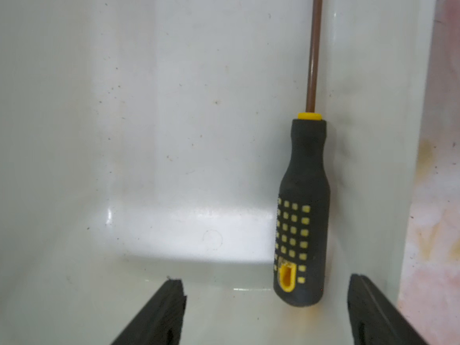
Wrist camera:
To be in line with the white storage box at pixel (11, 115), the fingertips should slide 4.0 in to the left.
In the gripper's frame, the white storage box at pixel (11, 115) sits relative to its pointing line, up or down, at 1.9 in up.
